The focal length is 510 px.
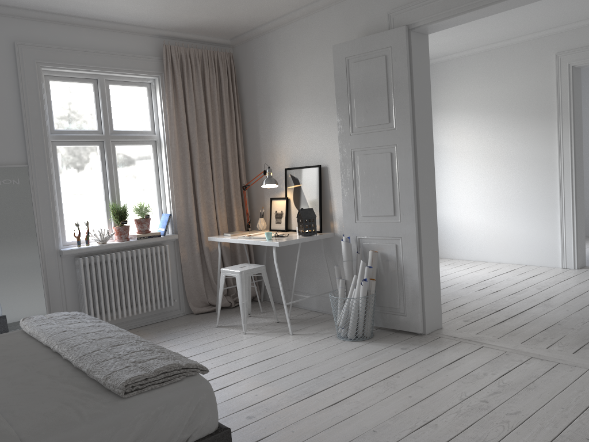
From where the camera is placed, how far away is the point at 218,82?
5268mm

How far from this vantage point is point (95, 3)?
409cm

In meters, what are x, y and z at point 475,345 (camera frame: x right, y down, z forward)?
(1.30, 0.91, 3.67)

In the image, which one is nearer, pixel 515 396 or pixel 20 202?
pixel 515 396

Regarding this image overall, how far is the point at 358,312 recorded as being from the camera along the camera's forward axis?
3.97m

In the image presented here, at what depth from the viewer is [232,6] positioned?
14.4ft

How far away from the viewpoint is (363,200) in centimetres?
416

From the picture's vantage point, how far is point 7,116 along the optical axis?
161 inches

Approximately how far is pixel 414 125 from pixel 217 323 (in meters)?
2.41

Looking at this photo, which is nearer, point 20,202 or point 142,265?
point 20,202

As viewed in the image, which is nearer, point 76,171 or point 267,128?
point 76,171

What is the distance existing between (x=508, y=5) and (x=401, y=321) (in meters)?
2.39

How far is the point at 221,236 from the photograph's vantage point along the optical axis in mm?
4912

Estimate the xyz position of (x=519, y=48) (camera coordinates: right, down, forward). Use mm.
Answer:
(2728, -2078, 6196)

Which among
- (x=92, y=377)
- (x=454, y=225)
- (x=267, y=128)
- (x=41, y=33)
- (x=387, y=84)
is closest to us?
(x=92, y=377)

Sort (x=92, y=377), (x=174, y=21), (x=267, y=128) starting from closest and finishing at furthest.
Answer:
(x=92, y=377)
(x=174, y=21)
(x=267, y=128)

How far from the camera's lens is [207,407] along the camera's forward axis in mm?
1974

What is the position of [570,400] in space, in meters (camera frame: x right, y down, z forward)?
(1.48, 0.97, 2.73)

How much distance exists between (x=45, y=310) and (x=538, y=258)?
5473 mm

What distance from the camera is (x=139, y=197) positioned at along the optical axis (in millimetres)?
4945

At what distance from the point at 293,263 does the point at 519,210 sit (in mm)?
3167

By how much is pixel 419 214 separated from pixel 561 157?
3048 millimetres

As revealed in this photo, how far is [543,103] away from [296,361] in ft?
14.8
